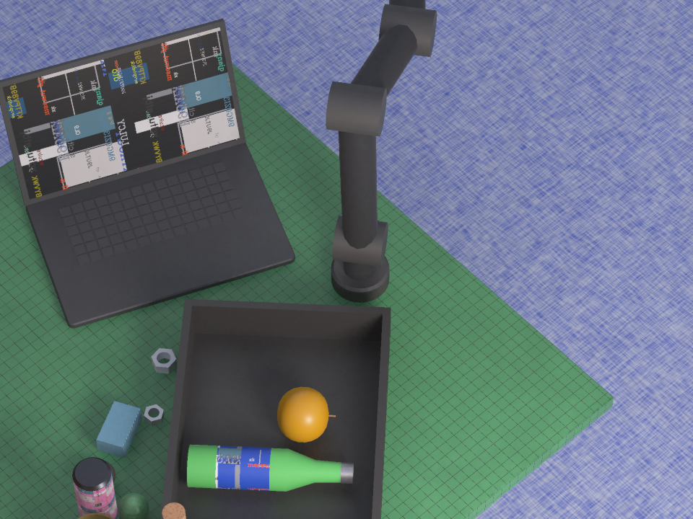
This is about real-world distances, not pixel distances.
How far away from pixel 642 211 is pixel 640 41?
417 mm

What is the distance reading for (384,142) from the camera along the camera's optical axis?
15.163 feet

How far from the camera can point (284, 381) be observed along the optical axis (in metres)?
3.54

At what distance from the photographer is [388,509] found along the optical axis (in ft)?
11.21

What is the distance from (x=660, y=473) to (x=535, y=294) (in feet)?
1.40

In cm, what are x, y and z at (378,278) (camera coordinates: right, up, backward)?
(4.8, -2.8, -360.3)

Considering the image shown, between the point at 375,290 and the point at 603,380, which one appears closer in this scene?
the point at 375,290

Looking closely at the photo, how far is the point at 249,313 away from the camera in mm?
3535

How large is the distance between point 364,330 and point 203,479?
0.34 m

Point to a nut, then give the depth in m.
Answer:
(154, 419), 3.487 m

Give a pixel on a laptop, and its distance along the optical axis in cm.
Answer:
[141, 174], 374.6 cm

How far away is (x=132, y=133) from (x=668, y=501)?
3.809ft

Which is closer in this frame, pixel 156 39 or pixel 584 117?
pixel 156 39

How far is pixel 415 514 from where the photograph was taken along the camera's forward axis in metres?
3.41

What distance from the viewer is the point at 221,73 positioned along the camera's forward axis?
370.4 centimetres

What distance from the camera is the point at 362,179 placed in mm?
3366

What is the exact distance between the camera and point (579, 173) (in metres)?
4.58

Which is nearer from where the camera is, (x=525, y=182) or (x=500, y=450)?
(x=500, y=450)

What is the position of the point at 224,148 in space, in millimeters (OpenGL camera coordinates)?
(-190, 173, -3775)
